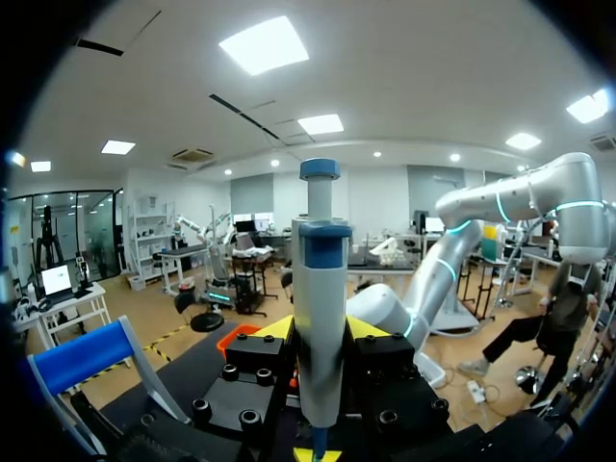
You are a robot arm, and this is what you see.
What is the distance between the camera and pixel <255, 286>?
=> 9.7 ft
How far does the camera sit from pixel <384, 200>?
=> 16.2 ft
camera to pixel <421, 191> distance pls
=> 15.5 ft
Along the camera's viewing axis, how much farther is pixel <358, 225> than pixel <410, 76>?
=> 12.2 ft
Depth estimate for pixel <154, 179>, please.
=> 11.4 ft
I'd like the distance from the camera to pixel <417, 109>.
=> 6.8 ft
